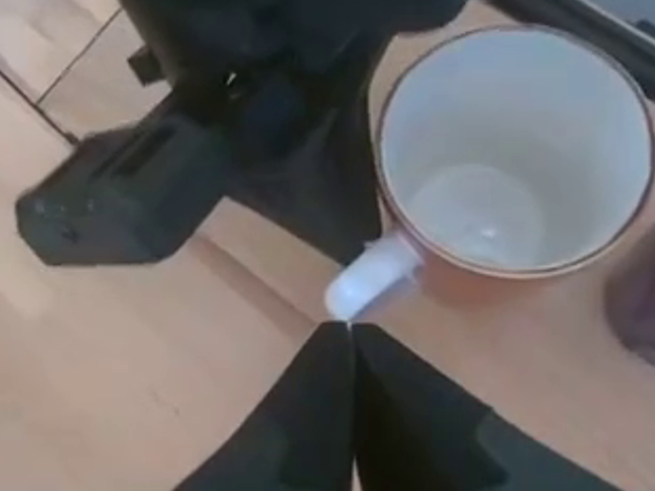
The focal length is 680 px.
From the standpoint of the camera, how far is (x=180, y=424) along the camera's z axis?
0.38 meters

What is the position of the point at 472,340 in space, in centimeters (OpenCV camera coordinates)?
(7.1, 4.6, 33.7)

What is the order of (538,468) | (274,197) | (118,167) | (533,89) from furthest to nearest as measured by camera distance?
(533,89)
(274,197)
(118,167)
(538,468)

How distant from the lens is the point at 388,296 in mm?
248

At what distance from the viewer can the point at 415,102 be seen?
260 mm

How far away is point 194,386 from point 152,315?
0.05 meters

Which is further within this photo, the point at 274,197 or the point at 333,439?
the point at 274,197

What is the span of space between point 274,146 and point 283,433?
139 millimetres

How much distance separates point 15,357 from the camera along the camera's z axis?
1.304ft

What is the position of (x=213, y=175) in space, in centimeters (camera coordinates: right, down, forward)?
(-2.8, -1.7, 16.6)

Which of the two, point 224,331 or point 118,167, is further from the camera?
point 224,331

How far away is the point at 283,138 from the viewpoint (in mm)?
200

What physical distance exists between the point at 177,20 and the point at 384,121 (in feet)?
0.27

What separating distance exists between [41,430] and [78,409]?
25 mm

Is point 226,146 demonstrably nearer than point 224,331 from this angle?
Yes

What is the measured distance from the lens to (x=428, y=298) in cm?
34.4

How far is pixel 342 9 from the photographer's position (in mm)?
180

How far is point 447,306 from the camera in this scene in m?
0.34

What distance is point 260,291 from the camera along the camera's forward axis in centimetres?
39.6

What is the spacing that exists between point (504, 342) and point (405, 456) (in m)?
0.28

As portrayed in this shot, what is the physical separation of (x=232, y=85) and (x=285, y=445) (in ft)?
0.47

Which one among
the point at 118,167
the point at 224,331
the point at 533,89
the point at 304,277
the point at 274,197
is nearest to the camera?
the point at 118,167

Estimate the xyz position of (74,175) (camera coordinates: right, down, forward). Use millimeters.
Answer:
(-61, -17, 159)
